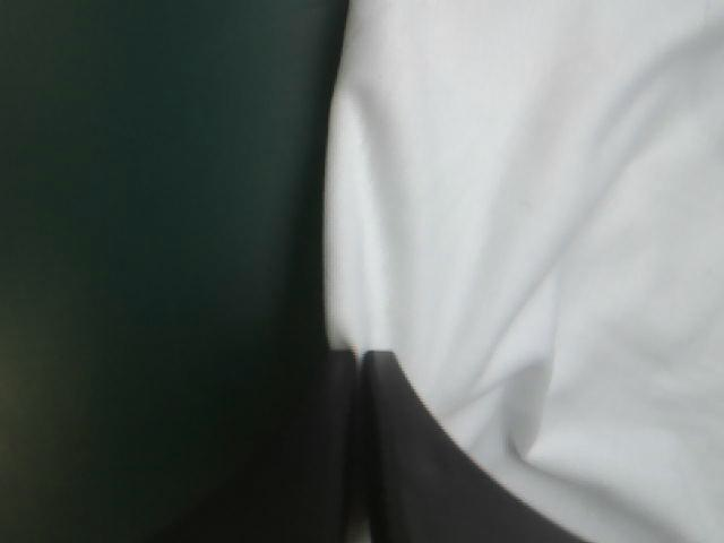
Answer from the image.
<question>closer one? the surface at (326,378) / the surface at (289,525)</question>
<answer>the surface at (289,525)</answer>
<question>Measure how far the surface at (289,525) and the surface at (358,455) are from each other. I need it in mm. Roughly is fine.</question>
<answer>52 millimeters</answer>
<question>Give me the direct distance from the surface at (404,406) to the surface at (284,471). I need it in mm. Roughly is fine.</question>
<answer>25 millimeters</answer>
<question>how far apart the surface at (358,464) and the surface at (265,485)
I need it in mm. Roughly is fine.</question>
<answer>45 millimeters</answer>
